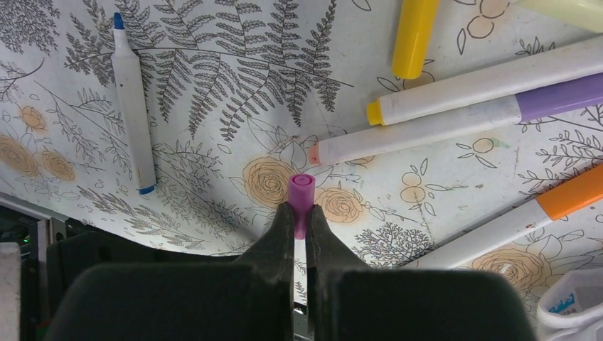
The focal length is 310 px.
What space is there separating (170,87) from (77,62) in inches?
2.31

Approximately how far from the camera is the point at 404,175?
160 millimetres

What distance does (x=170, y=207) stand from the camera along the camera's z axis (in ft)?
0.740

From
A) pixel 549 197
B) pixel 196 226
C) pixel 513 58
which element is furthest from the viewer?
pixel 196 226

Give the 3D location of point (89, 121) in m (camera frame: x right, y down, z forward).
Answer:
(-0.138, -0.034, 0.197)

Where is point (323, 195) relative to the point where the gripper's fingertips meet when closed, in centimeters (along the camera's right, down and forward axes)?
(1.2, -0.5, 3.2)

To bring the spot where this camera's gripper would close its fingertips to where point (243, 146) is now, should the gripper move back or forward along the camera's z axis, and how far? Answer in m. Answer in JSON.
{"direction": "forward", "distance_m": 0.027}

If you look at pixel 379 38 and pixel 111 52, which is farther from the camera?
pixel 111 52

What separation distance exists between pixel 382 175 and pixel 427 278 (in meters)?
0.134

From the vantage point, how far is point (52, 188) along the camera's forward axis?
25.2 centimetres

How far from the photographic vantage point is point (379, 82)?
137 millimetres

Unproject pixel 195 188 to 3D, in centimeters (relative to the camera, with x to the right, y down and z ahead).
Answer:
(-7.3, 1.0, 20.7)

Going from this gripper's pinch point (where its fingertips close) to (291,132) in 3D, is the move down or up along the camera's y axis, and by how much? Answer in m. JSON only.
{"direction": "up", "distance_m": 0.039}

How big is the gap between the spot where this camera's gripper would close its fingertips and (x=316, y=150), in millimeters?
30

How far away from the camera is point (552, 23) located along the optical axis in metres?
0.110

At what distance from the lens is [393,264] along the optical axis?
20.0 centimetres

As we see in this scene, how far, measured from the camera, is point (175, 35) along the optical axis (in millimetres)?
149

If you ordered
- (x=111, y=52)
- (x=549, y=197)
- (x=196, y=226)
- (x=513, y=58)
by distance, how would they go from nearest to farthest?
1. (x=513, y=58)
2. (x=549, y=197)
3. (x=111, y=52)
4. (x=196, y=226)

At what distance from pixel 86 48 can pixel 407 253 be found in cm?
21.9

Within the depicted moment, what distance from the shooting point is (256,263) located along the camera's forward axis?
0.255ft

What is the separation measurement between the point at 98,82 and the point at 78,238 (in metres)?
0.096

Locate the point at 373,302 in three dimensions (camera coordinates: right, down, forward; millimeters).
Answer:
(7, 13, 32)

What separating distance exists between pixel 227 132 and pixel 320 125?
0.054 metres

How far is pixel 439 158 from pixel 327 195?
0.209 feet

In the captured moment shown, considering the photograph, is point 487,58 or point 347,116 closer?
point 487,58

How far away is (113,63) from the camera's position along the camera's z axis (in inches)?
6.05
